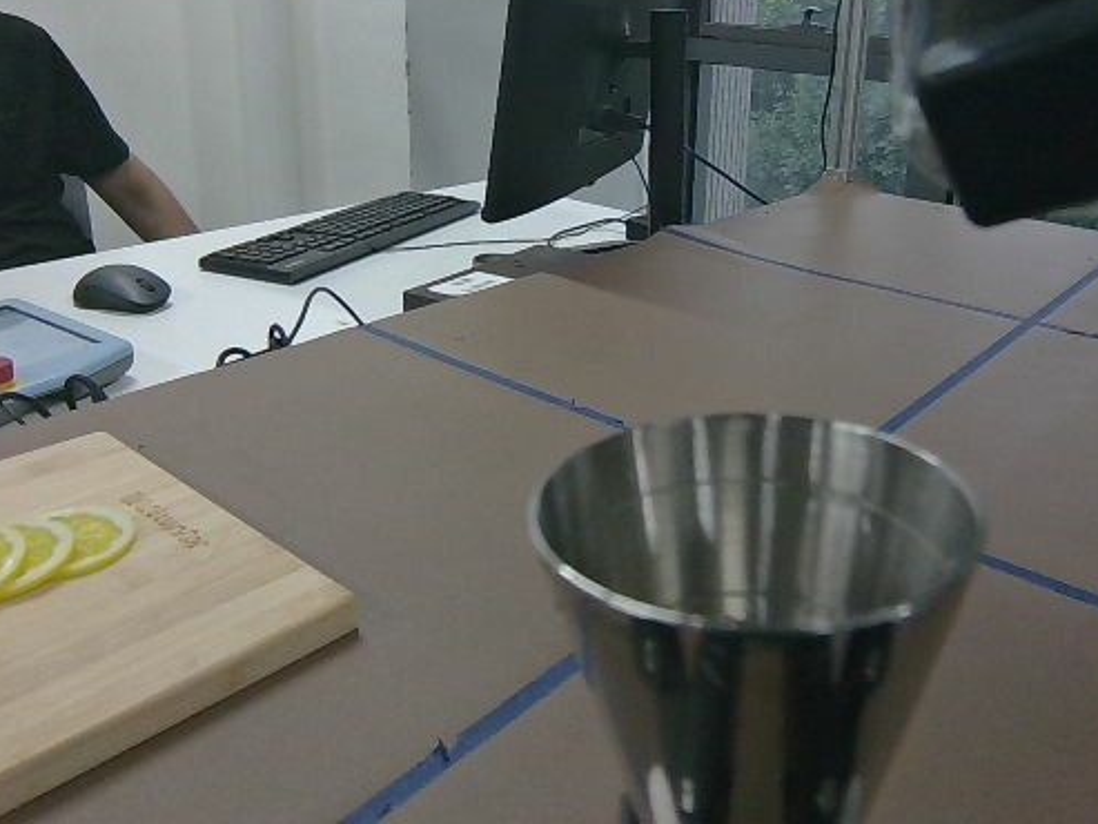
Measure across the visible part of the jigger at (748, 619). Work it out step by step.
True size: about 3.6 cm
Opposite edges: (571, 619), (949, 619)
Size in pixels = 949 - 571 = 378 px
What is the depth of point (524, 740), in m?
0.392
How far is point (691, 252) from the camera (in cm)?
106.0
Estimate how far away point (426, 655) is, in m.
0.436
